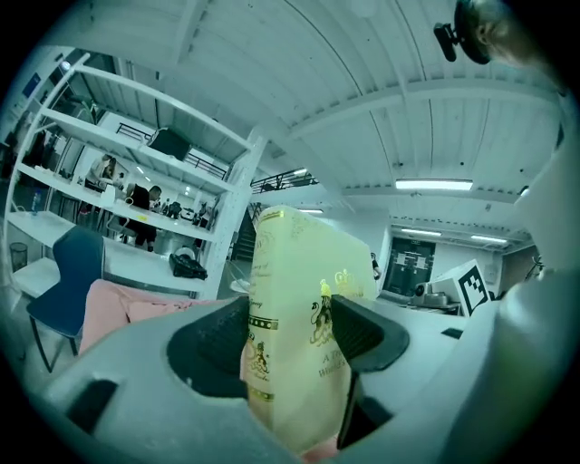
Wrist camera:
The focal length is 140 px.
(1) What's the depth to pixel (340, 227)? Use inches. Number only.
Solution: 161
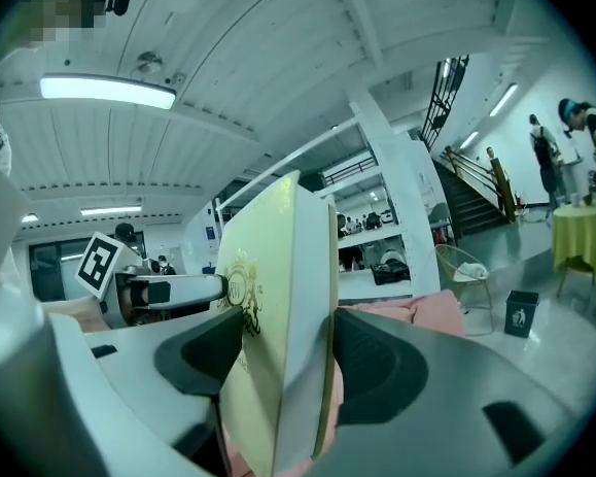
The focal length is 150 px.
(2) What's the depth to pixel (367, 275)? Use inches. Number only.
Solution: 54
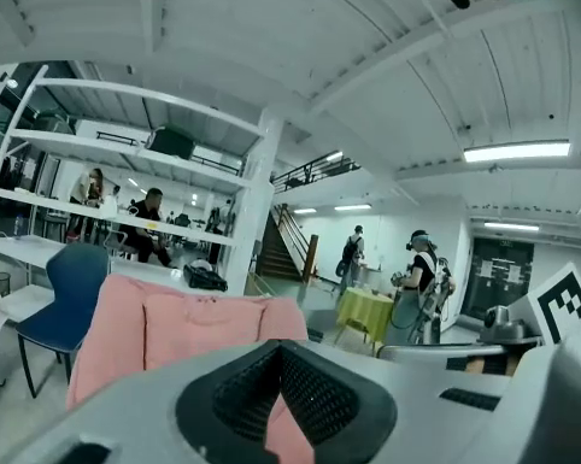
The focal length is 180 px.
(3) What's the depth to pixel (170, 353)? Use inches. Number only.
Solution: 14
